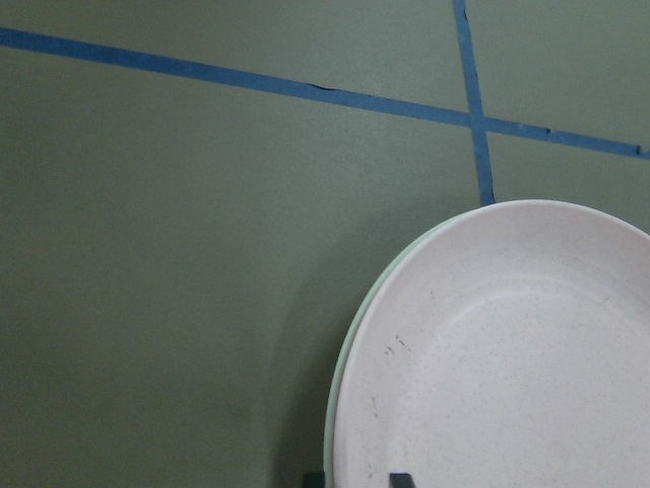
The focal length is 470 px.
Pixel (68, 227) or pixel (366, 107), which one's closer?
A: pixel (366, 107)
B: pixel (68, 227)
Answer: B
Pixel (223, 151) or pixel (565, 85), which one's closer?
A: pixel (223, 151)
B: pixel (565, 85)
Answer: A
Camera-to-pixel (145, 96) range?
A: 0.396 m
B: 0.223 m
C: 1.249 m
D: 0.704 m
Answer: B
I'd like to know the distance between pixel (223, 151) and pixel (565, 85).
A: 0.106 m
B: 0.234 m
Answer: B
What's the distance to pixel (149, 35) from the camera position?
A: 0.127 m
B: 0.234 m
Answer: B
